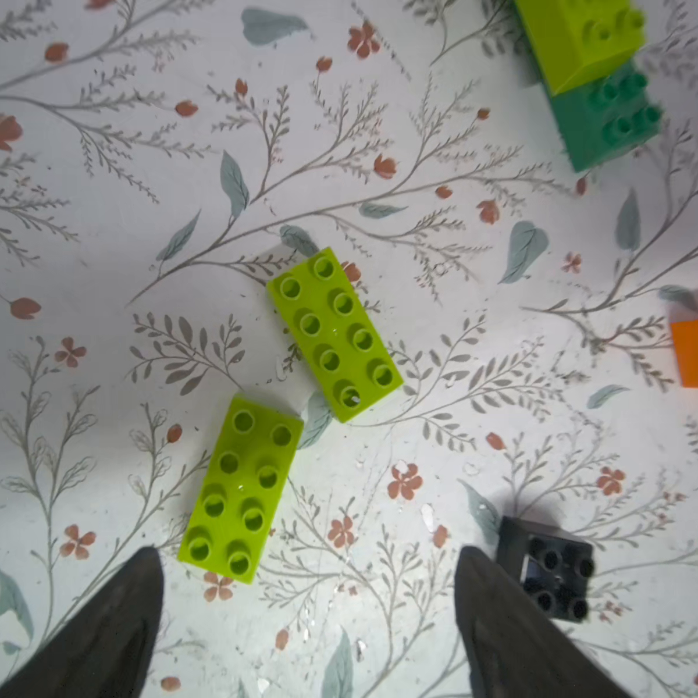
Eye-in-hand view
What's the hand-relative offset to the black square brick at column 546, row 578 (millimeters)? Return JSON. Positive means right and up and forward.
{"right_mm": 99, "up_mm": -70, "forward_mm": 44}

